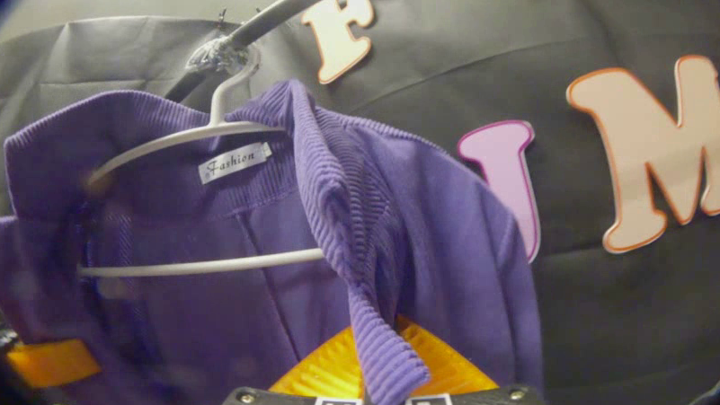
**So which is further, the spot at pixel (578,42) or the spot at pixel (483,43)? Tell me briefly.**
The spot at pixel (483,43) lies farther out.

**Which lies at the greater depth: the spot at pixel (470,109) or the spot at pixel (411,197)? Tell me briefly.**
My answer is the spot at pixel (470,109).

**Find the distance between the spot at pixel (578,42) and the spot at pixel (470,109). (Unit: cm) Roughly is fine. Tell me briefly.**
My estimate is 24 cm.

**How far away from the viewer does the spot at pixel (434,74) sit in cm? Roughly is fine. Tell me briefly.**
The camera is 45 cm from the spot at pixel (434,74).

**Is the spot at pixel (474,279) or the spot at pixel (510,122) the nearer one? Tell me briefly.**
Should be the spot at pixel (474,279).

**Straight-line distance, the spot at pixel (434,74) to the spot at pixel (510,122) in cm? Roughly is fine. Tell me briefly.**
Close to 17 cm.

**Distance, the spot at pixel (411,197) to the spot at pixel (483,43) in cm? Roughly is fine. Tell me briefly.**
The distance is about 42 cm.

